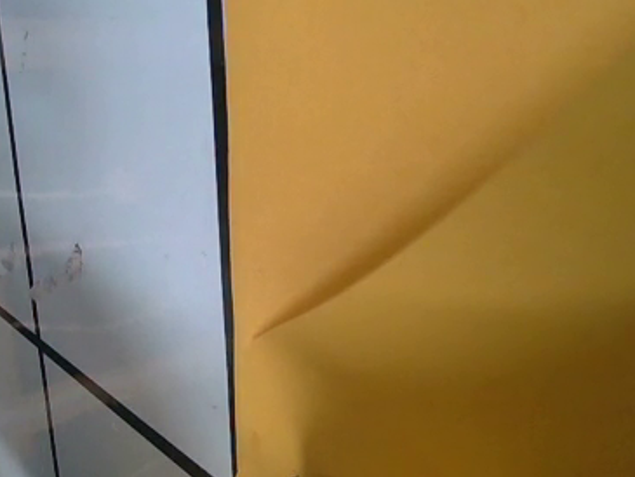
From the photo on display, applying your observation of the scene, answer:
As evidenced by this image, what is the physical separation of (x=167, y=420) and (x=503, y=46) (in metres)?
0.10

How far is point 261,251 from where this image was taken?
0.09 metres

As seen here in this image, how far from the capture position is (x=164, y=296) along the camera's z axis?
0.403ft

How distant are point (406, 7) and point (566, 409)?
0.132 ft

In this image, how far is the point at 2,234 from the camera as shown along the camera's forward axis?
7.77 inches

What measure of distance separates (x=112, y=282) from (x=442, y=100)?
0.310 feet

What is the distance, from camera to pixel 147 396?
13.7cm

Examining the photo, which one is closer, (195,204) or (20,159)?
(195,204)

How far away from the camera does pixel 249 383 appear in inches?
3.90

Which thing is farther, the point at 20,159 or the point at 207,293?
the point at 20,159

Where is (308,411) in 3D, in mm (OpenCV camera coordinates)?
(-1, 22, 88)

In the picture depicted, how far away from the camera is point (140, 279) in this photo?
13.0cm

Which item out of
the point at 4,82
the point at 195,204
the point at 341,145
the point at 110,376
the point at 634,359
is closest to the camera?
the point at 634,359

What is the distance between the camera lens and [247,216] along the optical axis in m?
0.09

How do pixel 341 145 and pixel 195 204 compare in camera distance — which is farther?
pixel 195 204

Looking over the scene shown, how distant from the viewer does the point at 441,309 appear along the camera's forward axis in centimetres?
6.9

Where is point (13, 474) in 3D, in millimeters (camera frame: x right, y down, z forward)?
(-113, 87, 243)

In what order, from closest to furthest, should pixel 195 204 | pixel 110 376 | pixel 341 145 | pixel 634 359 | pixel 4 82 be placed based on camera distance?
pixel 634 359 → pixel 341 145 → pixel 195 204 → pixel 110 376 → pixel 4 82

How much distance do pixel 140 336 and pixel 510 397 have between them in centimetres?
8.7

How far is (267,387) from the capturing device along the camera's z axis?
0.09 m

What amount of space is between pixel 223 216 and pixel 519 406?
54 mm

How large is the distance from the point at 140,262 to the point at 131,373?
27 mm

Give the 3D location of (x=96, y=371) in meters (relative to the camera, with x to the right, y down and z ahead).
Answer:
(-0.052, 0.031, 0.157)
